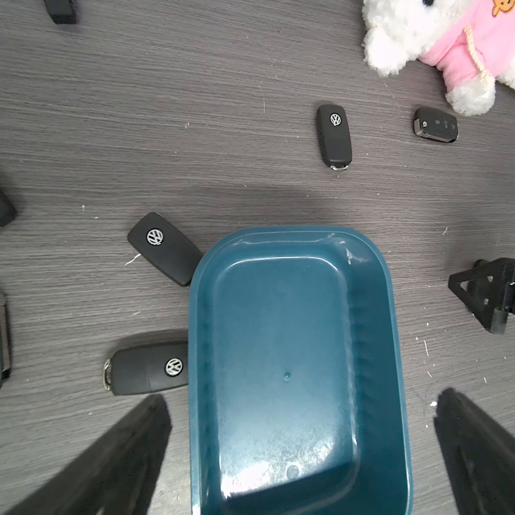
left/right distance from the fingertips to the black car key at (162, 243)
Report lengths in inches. 4.6 in left.
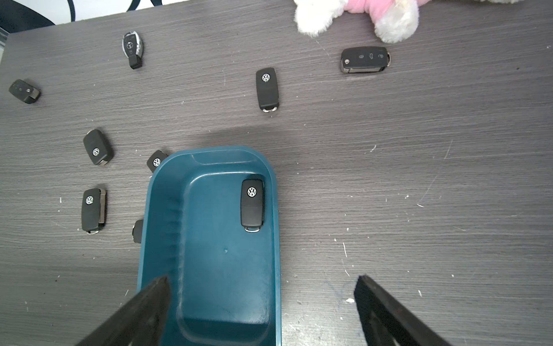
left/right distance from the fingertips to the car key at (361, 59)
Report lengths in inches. 5.4 in right.
